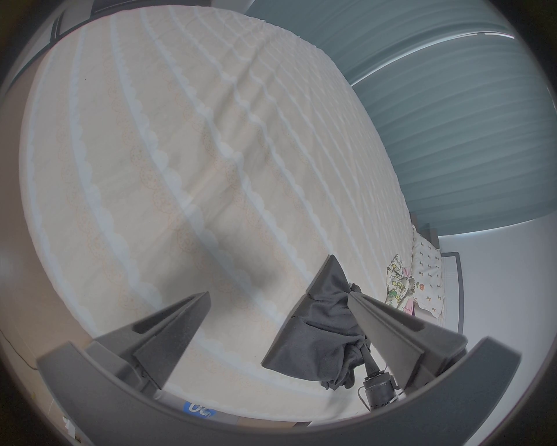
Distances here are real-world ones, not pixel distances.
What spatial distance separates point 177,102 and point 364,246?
47.3 cm

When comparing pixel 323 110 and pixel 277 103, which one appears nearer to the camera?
pixel 277 103

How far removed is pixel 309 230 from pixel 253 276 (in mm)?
116

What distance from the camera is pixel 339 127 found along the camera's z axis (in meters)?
0.40

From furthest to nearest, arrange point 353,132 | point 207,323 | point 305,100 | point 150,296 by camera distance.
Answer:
point 353,132
point 305,100
point 207,323
point 150,296

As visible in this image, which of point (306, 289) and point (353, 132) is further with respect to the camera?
point (353, 132)

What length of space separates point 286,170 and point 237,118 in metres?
0.11

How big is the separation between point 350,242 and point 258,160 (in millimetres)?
261

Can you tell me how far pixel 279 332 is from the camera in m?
0.18

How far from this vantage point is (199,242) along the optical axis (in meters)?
0.14

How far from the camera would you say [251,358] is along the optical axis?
147 mm

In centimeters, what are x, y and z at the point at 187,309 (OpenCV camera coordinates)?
(-4.8, 4.6, 6.6)

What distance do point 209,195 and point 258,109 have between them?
0.17m

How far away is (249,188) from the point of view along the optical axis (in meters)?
0.18

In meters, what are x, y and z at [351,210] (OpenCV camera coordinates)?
(0.177, -0.032, 0.341)

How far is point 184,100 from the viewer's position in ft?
0.46

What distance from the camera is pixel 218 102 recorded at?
16.9 cm

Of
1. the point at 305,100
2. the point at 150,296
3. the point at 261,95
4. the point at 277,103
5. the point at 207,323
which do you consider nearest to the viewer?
the point at 150,296

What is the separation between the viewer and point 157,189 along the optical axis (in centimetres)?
12.0

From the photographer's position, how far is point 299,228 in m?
0.23

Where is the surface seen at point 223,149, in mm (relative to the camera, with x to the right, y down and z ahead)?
(-66, -90, 167)

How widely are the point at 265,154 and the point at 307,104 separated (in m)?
0.24
